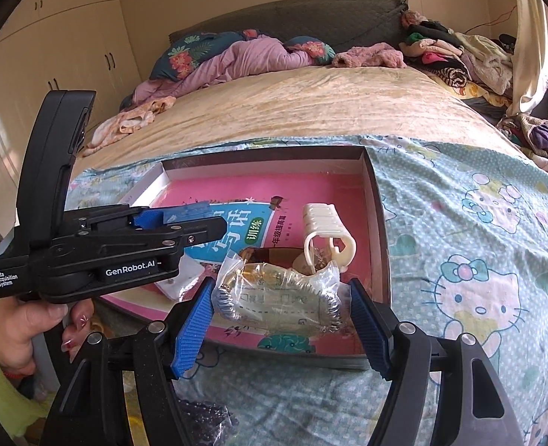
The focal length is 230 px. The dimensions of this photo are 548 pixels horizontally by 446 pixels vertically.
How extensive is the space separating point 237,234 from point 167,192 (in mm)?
167

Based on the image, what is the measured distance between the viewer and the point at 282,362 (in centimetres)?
12.9

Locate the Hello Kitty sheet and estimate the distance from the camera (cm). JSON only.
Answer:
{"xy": [470, 277], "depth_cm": 12.9}

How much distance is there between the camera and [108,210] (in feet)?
0.514

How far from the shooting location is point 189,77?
3.757ft

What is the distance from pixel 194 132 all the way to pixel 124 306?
17.74 inches

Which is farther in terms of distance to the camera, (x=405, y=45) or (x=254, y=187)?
(x=405, y=45)

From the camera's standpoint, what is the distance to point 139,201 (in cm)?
28.6

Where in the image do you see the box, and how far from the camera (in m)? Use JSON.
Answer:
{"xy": [381, 240], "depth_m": 0.147}

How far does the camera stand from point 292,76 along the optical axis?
0.916 m

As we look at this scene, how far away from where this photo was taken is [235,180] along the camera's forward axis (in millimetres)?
297

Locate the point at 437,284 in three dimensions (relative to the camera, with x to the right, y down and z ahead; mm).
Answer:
(123, 47, 136)

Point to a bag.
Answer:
(205, 423)

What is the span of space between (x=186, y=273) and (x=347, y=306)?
139 mm

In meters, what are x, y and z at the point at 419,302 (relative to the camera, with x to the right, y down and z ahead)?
(0.104, 0.057, 0.133)

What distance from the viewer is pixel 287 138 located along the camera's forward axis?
1.176 ft

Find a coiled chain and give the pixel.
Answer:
(280, 296)

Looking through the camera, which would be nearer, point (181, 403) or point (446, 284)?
point (181, 403)

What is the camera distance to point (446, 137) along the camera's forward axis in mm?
313

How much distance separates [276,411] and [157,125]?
2.835 feet

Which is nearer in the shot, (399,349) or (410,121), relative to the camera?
(399,349)
